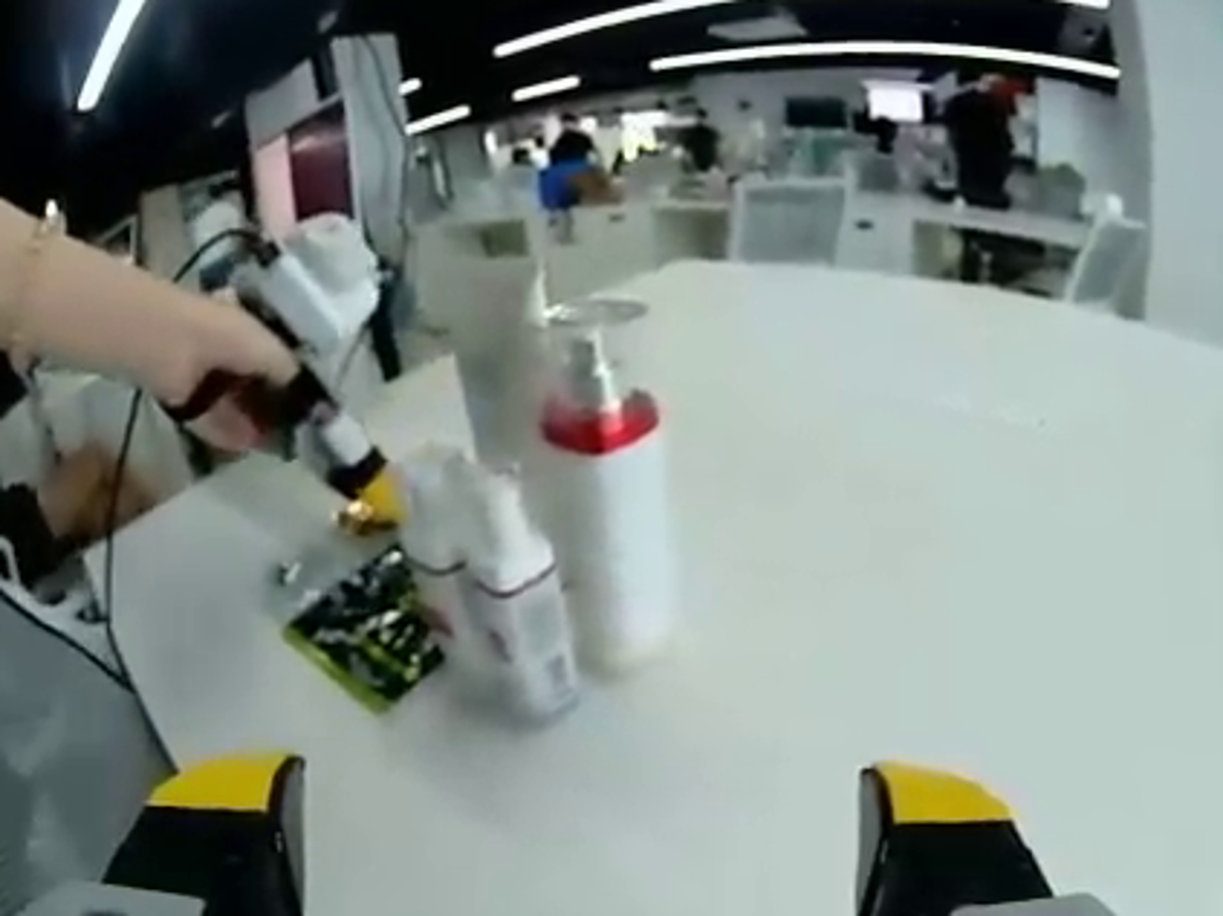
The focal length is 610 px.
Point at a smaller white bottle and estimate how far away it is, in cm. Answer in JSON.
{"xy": [513, 590], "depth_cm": 21.5}
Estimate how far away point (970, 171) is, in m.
2.755
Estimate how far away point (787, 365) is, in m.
0.589
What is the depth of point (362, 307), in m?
0.344
